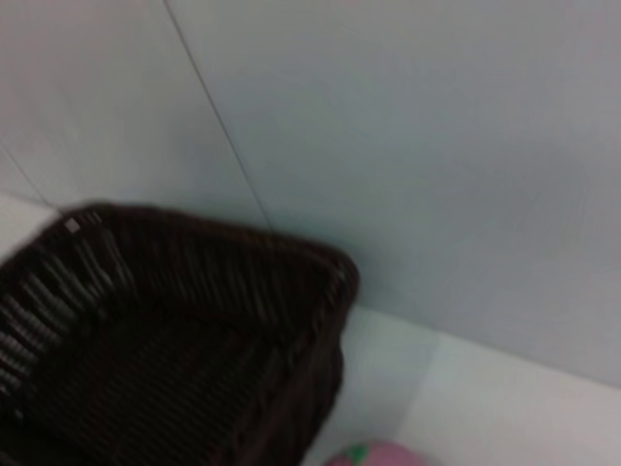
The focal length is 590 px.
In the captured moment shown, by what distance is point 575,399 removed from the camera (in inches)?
13.67

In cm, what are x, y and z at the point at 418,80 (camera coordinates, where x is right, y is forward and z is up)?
(4.7, 27.2, 7.1)

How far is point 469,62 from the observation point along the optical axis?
251 millimetres

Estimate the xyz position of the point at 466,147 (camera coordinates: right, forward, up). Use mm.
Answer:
(72, 284, 42)

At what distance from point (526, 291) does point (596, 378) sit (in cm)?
7.2

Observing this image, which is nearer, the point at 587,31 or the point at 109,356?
the point at 587,31

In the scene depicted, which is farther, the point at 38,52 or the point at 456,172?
the point at 38,52

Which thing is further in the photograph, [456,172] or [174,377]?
[174,377]

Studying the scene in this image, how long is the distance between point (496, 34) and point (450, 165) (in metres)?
0.077

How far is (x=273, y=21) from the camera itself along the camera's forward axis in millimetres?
298

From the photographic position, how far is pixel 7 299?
46.5cm

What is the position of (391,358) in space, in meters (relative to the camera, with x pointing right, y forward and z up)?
(0.051, 0.405, -0.086)

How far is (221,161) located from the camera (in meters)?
0.418

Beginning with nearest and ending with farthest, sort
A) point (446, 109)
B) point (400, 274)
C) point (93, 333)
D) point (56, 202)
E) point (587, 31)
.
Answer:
point (587, 31), point (446, 109), point (400, 274), point (93, 333), point (56, 202)

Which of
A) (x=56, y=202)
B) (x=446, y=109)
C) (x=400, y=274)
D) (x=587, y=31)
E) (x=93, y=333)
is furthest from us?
(x=56, y=202)

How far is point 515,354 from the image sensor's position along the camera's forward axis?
1.244 feet

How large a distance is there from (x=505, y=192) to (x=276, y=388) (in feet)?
0.488

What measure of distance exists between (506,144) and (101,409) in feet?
1.117

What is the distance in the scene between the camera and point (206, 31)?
13.04 inches

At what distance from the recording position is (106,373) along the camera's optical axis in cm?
46.2

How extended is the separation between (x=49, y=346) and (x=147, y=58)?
0.257 meters

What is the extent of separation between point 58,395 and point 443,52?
15.11 inches

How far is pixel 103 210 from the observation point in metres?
0.485
